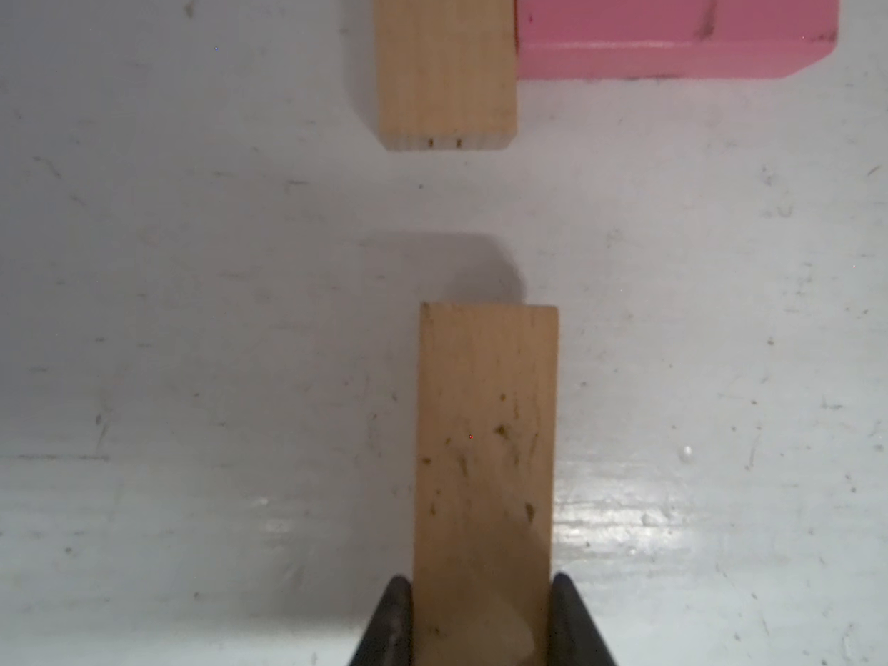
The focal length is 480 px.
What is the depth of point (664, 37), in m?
0.085
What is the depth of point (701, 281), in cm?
10.5
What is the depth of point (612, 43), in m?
0.085
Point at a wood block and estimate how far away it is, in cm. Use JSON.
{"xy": [490, 346], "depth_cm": 8.2}
